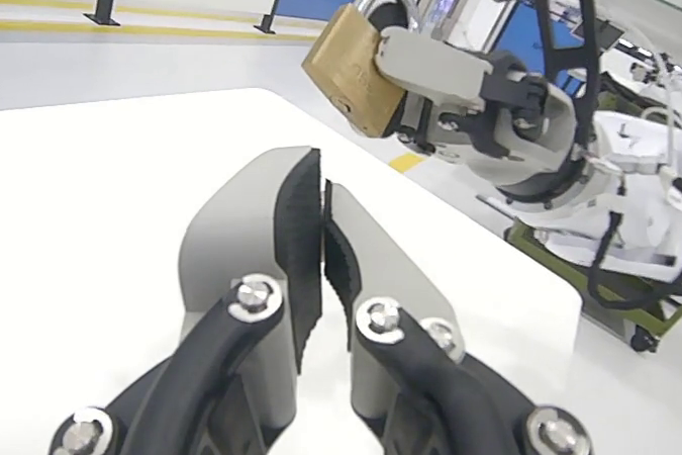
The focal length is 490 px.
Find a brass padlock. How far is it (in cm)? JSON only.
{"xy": [343, 56], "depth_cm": 18.4}
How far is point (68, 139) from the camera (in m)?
0.484
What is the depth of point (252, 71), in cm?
276.2
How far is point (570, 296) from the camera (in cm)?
63.4
